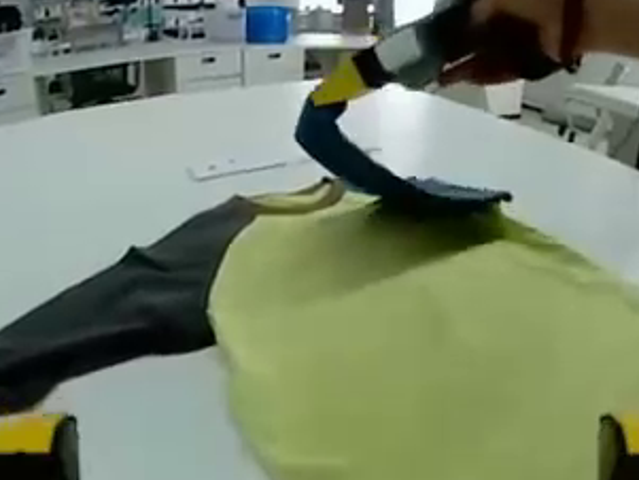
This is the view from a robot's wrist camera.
Query: camera to the shirt near (453, 372) distance pls
Result: 27.9cm
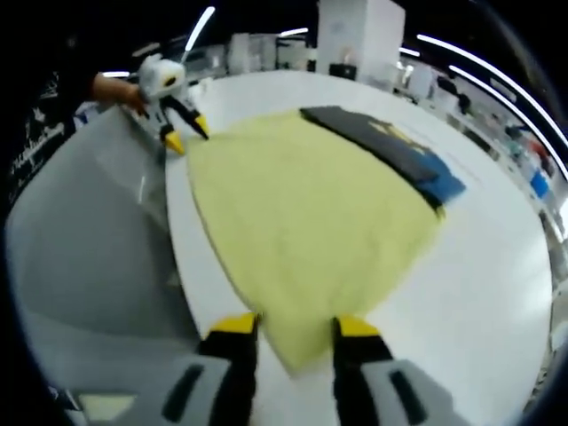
Query: camera to the spot at (187, 224) distance pls
Result: 16.5cm
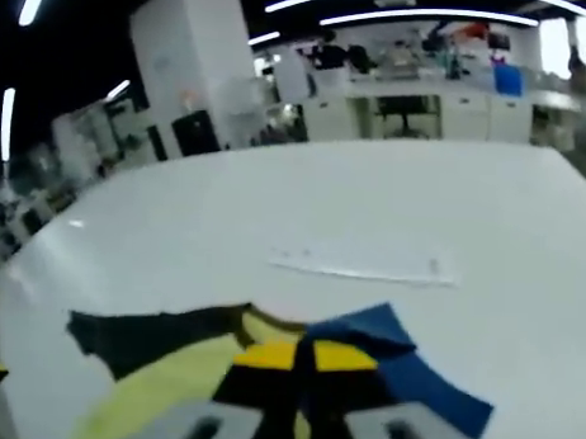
Query: camera to the spot at (341, 264) distance pls
Result: 39.4cm
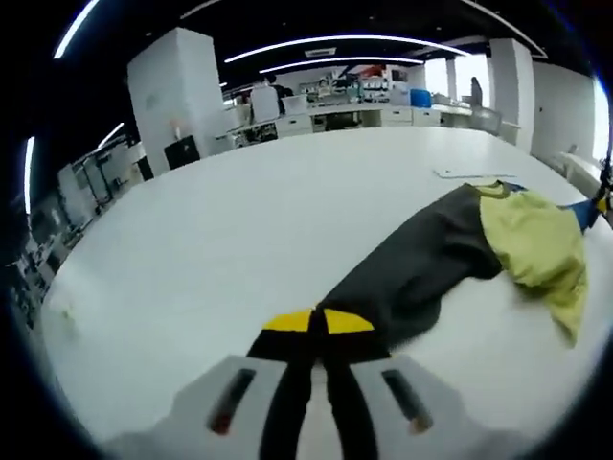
Query: camera to the thin flat white strip near (469, 173) distance pls
Result: 37.1cm
